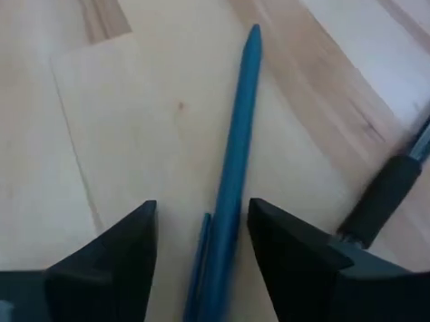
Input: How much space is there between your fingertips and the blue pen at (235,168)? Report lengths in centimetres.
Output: 2.1
